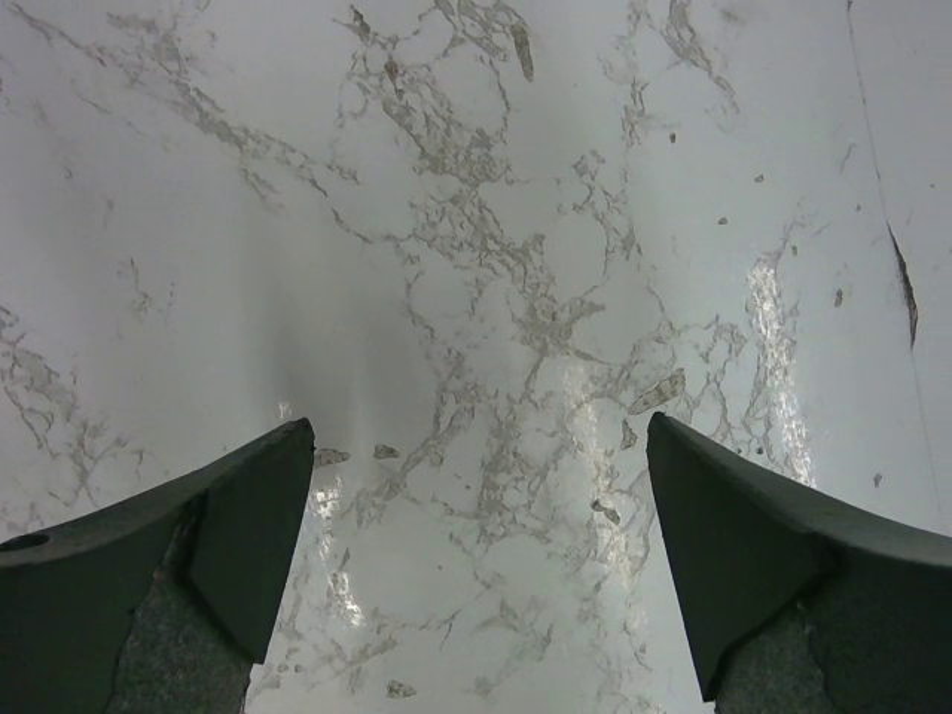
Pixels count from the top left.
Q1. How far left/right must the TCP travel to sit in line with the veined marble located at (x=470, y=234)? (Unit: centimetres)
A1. 0.3 centimeters to the left.

